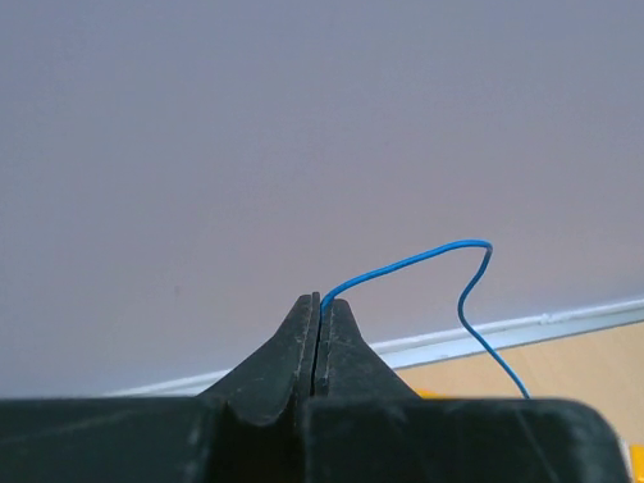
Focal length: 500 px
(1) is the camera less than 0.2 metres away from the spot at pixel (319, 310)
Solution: Yes
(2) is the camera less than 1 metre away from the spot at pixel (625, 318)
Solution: Yes
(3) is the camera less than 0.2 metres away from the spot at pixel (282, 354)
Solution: Yes
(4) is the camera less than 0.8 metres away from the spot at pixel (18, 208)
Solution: Yes
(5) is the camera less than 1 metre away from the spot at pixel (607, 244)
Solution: Yes
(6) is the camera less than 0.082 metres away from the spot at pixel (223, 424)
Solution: Yes
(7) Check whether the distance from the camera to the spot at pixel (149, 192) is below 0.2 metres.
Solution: No
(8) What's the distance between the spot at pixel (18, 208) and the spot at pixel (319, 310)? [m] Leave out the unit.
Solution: 0.278
